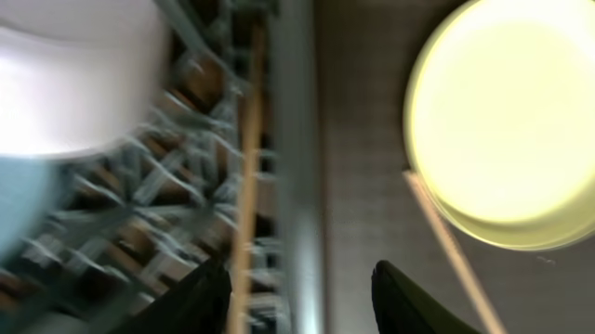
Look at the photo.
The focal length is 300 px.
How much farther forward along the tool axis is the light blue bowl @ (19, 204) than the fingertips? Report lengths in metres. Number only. 0.044
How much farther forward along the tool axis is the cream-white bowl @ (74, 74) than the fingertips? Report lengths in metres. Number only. 0.045
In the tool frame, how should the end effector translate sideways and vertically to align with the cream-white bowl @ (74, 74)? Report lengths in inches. left by 3.3, up by 2.1
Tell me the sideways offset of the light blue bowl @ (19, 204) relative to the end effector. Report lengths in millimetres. left by 128
